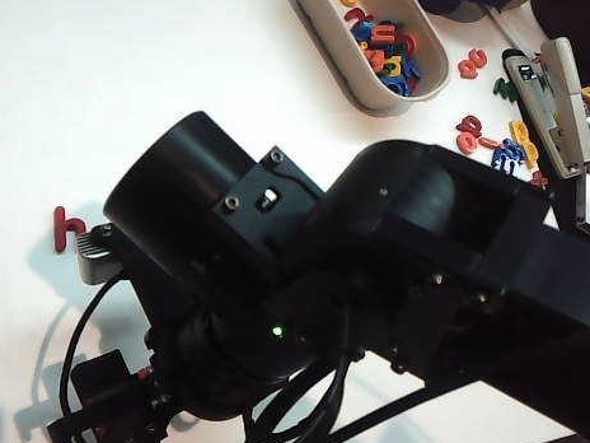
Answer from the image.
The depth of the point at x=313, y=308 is 196mm.
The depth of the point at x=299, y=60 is 565mm.
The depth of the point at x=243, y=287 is 222mm.
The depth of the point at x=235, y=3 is 551mm.
